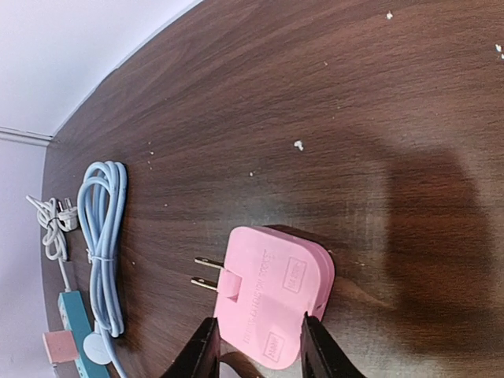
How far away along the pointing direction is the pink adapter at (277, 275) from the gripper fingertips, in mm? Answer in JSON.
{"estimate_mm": 27}
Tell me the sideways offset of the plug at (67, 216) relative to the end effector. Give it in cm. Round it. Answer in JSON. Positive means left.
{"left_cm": 26}
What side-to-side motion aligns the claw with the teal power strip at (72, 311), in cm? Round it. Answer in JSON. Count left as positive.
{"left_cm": 26}
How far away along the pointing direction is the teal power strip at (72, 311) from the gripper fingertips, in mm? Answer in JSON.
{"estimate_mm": 131}
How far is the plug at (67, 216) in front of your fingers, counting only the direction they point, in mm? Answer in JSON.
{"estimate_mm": 193}
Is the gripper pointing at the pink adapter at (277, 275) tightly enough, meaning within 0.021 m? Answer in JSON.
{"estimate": true}
